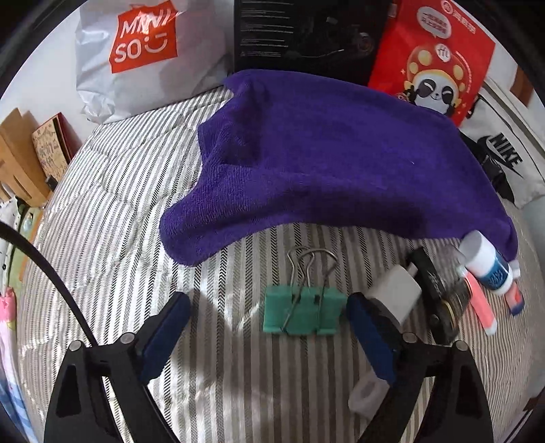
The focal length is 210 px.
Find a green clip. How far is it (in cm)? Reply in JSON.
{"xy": [298, 309], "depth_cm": 10.4}
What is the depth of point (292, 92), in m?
0.218
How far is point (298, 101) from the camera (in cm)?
22.0
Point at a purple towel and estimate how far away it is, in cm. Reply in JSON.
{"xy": [307, 148], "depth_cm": 17.6}
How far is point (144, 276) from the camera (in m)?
0.119
